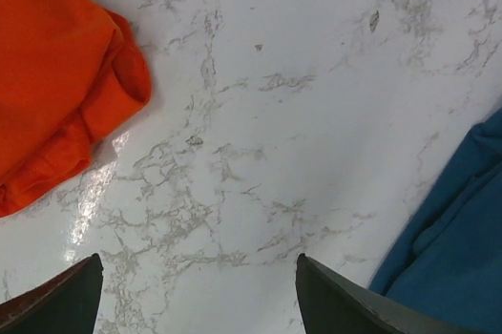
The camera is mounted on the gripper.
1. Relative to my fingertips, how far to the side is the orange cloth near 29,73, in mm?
Around 117 mm to the left.
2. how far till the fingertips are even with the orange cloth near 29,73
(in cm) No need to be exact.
16 cm along the approach axis.
